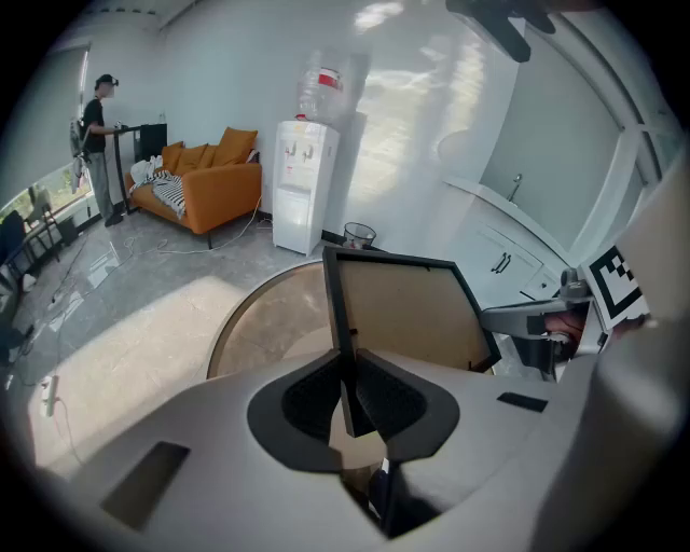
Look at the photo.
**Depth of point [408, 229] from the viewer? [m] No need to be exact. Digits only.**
1.18

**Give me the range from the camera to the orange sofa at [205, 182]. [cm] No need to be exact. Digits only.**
74

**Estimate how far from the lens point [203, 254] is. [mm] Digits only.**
930

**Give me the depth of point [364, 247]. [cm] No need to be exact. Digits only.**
114

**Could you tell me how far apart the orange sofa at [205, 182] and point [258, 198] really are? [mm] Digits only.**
552

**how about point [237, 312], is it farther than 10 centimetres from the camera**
Yes

